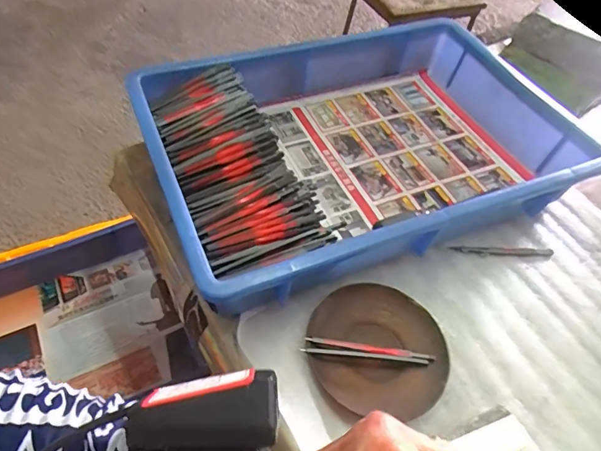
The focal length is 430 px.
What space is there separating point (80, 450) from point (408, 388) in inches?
9.63

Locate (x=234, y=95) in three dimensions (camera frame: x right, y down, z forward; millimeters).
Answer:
(-71, -138, 458)

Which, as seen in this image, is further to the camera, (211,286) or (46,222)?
(46,222)

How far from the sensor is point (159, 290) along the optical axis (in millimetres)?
681

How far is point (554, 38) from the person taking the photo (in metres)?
0.682

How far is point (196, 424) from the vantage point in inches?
7.54

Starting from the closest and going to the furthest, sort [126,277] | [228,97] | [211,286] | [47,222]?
1. [211,286]
2. [228,97]
3. [126,277]
4. [47,222]

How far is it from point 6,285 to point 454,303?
627 mm

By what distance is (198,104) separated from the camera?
450 millimetres

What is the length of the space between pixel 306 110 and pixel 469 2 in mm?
1003

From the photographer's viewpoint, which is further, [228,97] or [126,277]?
[126,277]

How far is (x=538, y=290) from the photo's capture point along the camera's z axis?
1.429 feet

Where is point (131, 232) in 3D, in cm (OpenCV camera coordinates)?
(-27.9, 1.2, 69.8)

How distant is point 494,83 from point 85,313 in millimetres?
658

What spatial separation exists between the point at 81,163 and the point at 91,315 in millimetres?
585

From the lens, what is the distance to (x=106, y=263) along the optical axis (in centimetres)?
69.7

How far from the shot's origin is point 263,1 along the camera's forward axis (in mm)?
1670

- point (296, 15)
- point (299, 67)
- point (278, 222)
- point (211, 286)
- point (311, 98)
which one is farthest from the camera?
point (296, 15)

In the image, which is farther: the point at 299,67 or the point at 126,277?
the point at 126,277

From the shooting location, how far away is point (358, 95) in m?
0.586

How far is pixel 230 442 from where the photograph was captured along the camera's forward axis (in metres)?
0.193

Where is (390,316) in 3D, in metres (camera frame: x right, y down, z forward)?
(0.078, 0.080, 0.389)

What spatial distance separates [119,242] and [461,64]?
0.575m
